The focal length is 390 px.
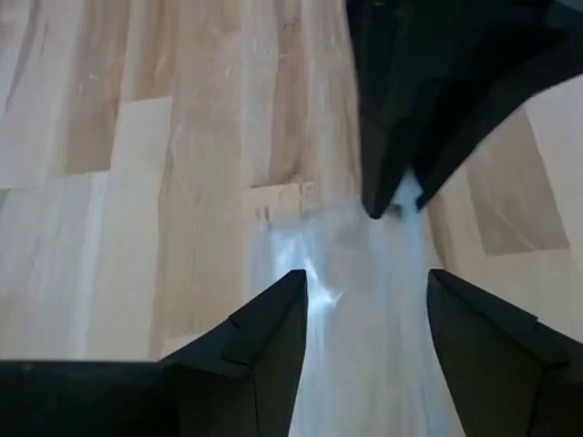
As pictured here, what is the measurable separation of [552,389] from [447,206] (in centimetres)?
17.6

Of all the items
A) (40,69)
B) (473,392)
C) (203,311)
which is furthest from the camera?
(40,69)

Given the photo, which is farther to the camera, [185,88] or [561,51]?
[185,88]

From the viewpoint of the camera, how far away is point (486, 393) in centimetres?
6.8

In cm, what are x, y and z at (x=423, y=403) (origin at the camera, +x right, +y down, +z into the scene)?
(6.3, 8.8, 18.1)

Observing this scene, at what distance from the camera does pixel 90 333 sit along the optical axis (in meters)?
0.223

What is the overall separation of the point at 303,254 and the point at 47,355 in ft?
0.492

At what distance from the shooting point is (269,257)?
22.2 cm

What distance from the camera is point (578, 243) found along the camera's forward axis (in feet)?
0.640

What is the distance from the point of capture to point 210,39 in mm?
294

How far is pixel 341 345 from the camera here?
7.78 inches

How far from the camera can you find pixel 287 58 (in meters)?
0.275

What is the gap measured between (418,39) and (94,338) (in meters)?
0.217

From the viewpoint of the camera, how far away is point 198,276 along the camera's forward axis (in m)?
0.225

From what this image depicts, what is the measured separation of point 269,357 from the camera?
0.221 feet

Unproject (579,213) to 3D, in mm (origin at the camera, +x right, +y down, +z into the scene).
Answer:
(156, -3, 200)

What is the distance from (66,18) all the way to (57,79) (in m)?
0.063

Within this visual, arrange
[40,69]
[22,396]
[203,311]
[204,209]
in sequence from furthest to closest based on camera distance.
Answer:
[40,69] → [204,209] → [203,311] → [22,396]

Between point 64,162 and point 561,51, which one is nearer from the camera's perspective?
point 561,51

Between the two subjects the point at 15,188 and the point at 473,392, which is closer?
the point at 473,392

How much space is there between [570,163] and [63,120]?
1.081 feet

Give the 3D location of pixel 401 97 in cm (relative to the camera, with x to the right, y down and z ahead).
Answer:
(3.2, -3.5, 11.2)

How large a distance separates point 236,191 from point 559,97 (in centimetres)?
20.6
